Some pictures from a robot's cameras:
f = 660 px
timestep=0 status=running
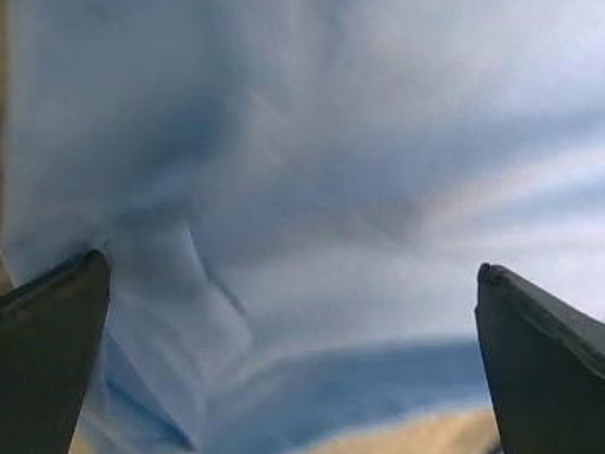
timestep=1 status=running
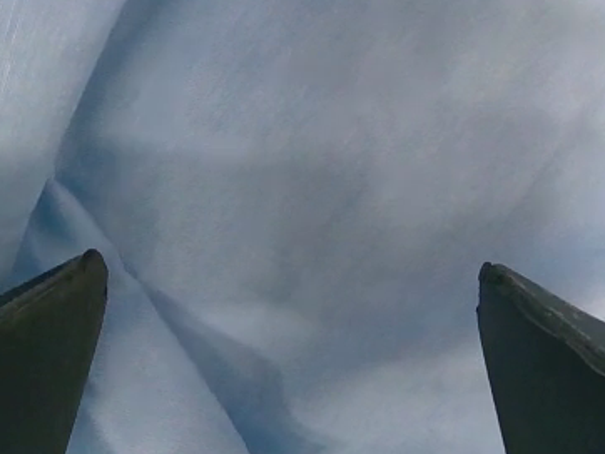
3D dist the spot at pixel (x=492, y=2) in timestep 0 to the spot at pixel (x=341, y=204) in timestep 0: 3in
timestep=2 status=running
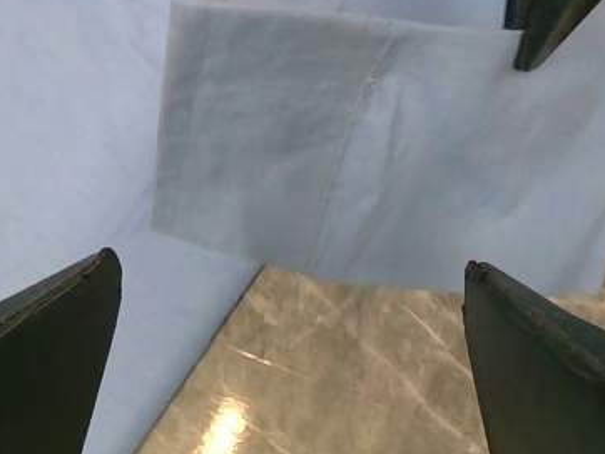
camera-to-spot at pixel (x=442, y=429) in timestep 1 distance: 8in
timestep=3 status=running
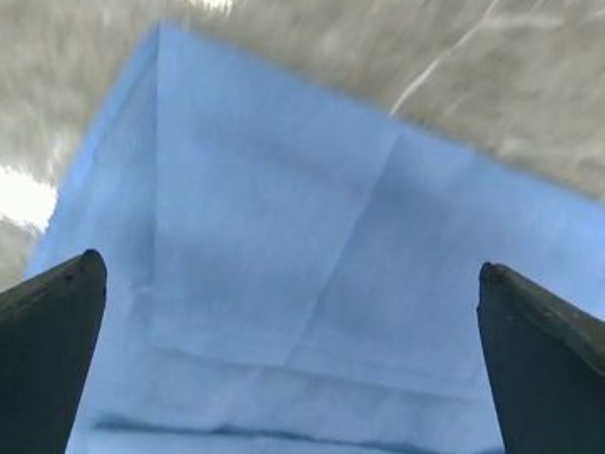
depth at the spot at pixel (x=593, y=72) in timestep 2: 9in
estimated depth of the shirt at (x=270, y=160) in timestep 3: 9in
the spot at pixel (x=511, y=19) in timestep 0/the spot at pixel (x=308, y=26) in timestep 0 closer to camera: The spot at pixel (x=308, y=26) in timestep 0
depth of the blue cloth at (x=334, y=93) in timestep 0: 7in
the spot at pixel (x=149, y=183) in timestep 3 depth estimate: 8in
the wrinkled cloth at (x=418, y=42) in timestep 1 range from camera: 6in
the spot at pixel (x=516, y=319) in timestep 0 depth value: 5in
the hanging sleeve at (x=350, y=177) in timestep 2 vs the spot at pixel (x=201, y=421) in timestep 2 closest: The hanging sleeve at (x=350, y=177) in timestep 2
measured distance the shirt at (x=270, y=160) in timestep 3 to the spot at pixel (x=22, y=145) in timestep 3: 3in
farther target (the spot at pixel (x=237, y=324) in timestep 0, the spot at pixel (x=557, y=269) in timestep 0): The spot at pixel (x=557, y=269) in timestep 0
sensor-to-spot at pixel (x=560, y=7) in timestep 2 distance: 6in
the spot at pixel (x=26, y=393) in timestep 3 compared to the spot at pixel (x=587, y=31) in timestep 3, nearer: The spot at pixel (x=26, y=393) in timestep 3
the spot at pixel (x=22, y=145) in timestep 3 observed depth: 8in
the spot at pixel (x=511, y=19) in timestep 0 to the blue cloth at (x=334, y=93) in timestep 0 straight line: 2in
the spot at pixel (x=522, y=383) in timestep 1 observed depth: 5in
